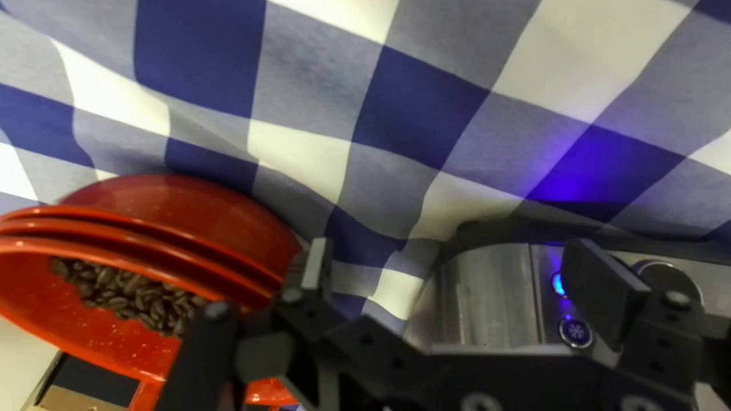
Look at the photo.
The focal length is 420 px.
**Tell me the distance from the camera to pixel [395, 253].**
From the look of it, pixel [395, 253] is 22.9 cm from the camera.

**Tell me the distance from the camera to the blue-lit button near [557, 284].**
From the look of it, the blue-lit button near [557, 284] is 16.5 cm from the camera.

**Tell me the distance from the camera to the dark round knob near [667, 278].**
From the look of it, the dark round knob near [667, 278] is 16.4 cm from the camera.

**Tell me the distance from the camera to pixel [655, 142].**
From the look of it, pixel [655, 142] is 15.4 cm from the camera.

